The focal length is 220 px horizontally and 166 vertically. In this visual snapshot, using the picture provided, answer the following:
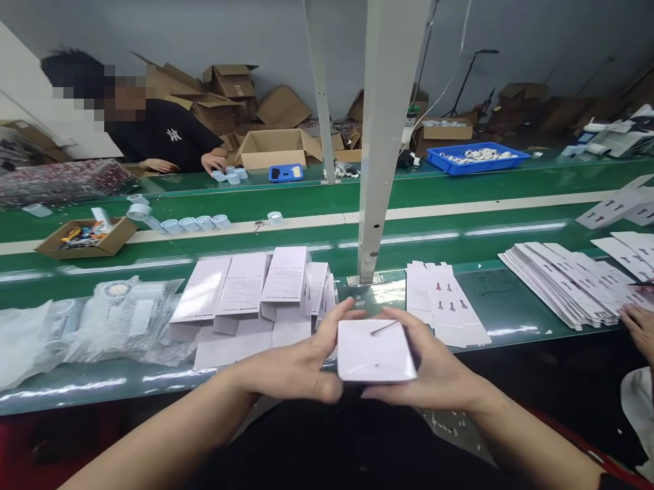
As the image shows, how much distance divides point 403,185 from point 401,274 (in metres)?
0.83

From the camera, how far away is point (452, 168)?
1059 mm

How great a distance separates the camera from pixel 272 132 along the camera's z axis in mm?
1612

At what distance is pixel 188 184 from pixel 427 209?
5.010ft

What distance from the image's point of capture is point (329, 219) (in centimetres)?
89.1

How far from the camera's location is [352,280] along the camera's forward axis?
0.65 meters

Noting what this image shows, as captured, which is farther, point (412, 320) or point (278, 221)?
point (278, 221)

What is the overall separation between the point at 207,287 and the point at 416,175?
117.9 centimetres

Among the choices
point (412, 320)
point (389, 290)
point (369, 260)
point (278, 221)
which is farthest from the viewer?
point (278, 221)

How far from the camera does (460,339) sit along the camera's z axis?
50.6 centimetres

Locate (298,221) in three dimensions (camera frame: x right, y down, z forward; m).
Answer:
(-0.113, -0.128, 0.882)

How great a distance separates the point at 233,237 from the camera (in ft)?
2.85

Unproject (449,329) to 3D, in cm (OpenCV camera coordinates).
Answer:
(31.0, 28.3, 52.5)

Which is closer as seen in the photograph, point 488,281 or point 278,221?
point 488,281

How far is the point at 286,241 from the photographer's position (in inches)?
31.98

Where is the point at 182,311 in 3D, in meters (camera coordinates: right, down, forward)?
(-0.251, 0.154, 0.398)

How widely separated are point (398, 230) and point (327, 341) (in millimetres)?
637

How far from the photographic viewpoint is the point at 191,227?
0.88 meters

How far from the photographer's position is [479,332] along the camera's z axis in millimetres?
520

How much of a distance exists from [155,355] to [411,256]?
0.76m

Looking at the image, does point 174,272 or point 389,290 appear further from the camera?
point 174,272

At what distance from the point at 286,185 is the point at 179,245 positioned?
58.9 cm

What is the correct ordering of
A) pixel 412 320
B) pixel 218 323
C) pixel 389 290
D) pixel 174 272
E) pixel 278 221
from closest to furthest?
pixel 412 320, pixel 218 323, pixel 389 290, pixel 174 272, pixel 278 221
